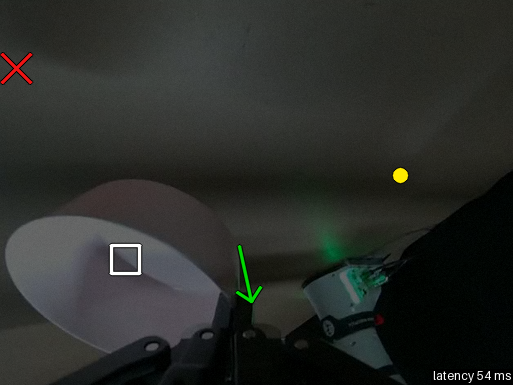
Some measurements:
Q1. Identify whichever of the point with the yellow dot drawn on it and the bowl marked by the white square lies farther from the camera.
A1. the point with the yellow dot drawn on it

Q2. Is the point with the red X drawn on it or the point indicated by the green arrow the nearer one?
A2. the point indicated by the green arrow

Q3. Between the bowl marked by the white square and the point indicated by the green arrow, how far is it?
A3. 0.109 meters

